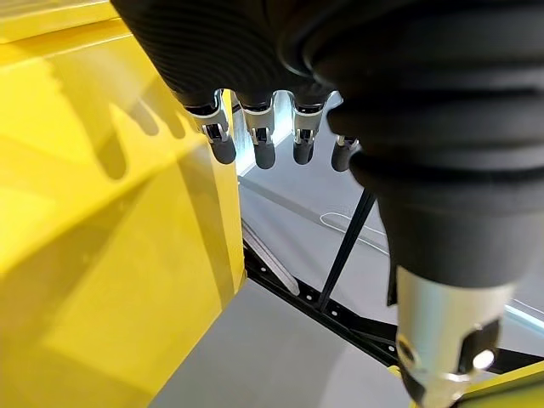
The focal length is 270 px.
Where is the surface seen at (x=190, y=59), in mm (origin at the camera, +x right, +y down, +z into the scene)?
(-26, -47, 79)

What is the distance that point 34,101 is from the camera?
116 mm

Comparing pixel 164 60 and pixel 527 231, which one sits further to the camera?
pixel 164 60

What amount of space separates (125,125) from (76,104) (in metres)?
0.028

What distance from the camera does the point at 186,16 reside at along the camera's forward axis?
6.5 centimetres

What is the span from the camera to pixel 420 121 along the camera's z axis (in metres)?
0.047

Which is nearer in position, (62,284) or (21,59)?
(21,59)

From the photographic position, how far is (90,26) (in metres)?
0.124

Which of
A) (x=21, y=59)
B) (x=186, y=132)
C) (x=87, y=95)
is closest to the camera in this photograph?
(x=21, y=59)

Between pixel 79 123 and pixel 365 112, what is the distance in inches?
5.77

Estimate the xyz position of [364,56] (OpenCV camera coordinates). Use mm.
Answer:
(16, -30, 49)

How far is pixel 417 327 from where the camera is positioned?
0.237 ft

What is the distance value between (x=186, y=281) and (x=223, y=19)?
0.898 feet

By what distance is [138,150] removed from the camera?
0.173 m

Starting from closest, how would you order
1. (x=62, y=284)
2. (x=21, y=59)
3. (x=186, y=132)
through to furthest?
(x=21, y=59) → (x=62, y=284) → (x=186, y=132)

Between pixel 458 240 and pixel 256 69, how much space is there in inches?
2.78

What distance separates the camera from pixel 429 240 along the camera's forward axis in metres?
0.058

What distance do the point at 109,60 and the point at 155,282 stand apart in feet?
0.592

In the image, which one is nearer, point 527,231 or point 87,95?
point 527,231

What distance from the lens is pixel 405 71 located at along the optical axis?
46mm

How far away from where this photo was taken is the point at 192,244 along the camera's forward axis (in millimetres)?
275

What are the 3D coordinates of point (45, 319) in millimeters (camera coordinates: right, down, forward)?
(-144, 62, 165)
